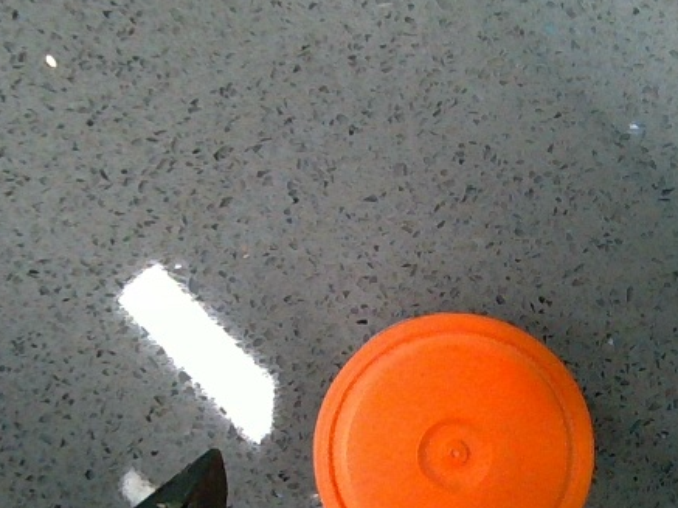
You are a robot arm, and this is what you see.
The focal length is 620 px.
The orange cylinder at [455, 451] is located 0.4 cm from the end effector's fingertips.
